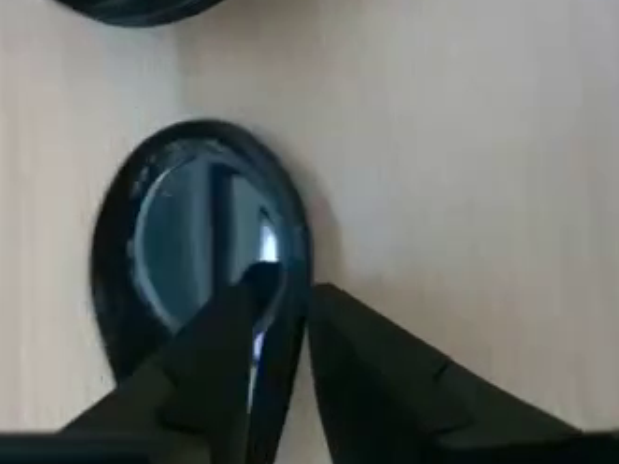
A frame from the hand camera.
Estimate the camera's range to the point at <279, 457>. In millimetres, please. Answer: 128 millimetres.
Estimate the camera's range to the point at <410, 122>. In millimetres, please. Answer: 125 millimetres.
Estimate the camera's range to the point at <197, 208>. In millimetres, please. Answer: 130 millimetres.
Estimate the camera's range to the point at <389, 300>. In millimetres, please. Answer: 127 millimetres.
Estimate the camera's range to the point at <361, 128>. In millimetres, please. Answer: 128 millimetres.
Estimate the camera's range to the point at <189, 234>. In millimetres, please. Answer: 131 millimetres.
